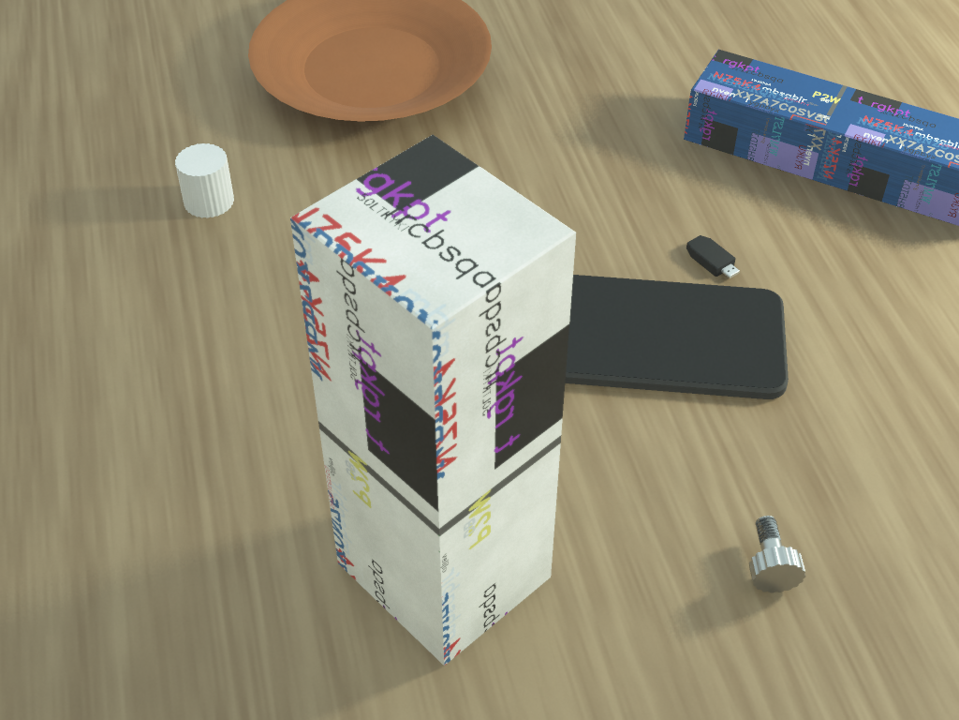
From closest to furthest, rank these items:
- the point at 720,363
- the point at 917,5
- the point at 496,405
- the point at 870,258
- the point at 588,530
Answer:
the point at 496,405
the point at 588,530
the point at 720,363
the point at 870,258
the point at 917,5

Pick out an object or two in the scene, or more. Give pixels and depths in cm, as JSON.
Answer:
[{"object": "cap", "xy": [204, 180], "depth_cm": 76.7}, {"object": "plate", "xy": [369, 55], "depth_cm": 88.9}]

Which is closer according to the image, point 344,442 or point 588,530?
point 344,442

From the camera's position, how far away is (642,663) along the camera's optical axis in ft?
1.946

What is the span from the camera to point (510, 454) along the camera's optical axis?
0.521 m

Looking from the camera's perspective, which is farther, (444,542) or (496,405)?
(444,542)

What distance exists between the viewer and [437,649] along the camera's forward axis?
0.586m

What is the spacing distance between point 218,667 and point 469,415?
195 millimetres

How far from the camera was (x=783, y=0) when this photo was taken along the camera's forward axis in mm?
940

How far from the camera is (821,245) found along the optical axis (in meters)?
0.773

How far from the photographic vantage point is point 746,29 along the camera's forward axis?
3.006ft

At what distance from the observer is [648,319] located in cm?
72.2

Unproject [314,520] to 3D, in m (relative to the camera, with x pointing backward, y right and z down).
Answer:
(-0.644, -0.079, 0.077)

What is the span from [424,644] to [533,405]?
0.473 ft

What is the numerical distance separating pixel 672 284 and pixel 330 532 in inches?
9.39

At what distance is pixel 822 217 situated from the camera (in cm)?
78.9

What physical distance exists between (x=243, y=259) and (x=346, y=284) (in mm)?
318

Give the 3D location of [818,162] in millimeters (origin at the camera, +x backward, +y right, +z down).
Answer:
(-799, 202, -117)
